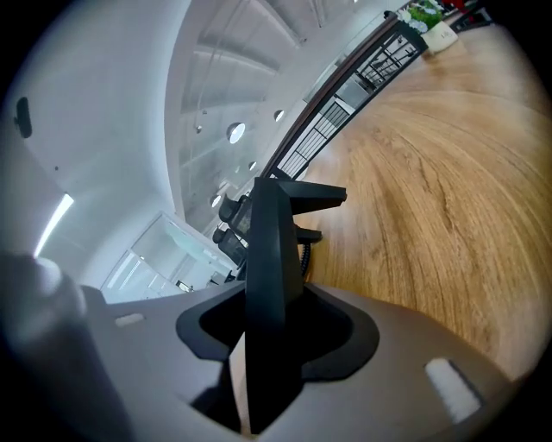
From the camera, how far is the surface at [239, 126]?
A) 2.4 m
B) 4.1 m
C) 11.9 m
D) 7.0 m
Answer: A
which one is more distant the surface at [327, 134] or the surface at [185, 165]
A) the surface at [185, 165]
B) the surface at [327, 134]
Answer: B
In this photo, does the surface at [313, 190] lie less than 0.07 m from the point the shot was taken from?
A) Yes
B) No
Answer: B
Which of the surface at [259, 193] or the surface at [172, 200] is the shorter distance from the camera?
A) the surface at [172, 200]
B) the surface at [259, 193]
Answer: B
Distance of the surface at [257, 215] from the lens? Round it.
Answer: 0.1 m.
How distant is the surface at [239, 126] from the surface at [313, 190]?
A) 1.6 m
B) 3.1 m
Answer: B
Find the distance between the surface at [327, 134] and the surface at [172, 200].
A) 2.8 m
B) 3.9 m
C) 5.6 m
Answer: C
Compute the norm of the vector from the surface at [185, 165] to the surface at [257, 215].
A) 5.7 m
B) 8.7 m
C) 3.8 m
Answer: C
